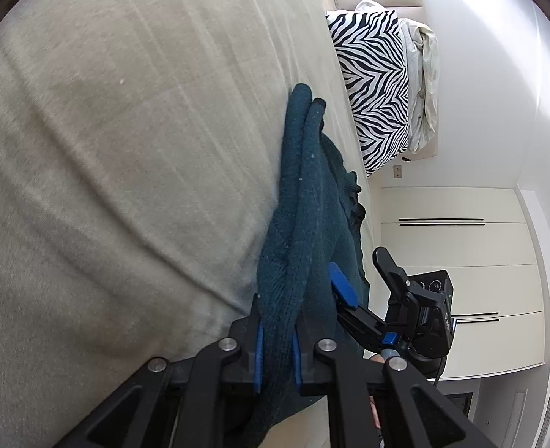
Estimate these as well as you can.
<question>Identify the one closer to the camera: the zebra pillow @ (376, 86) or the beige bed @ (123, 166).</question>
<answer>beige bed</answer>
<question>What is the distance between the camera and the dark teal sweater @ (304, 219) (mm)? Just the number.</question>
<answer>116</answer>
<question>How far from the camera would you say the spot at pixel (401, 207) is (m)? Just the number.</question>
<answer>2.236</answer>
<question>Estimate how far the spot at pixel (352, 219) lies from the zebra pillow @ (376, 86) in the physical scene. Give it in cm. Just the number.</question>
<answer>51.8</answer>
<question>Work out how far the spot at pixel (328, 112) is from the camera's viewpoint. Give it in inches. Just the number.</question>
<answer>10.7</answer>
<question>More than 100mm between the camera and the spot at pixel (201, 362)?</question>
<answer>No.</answer>
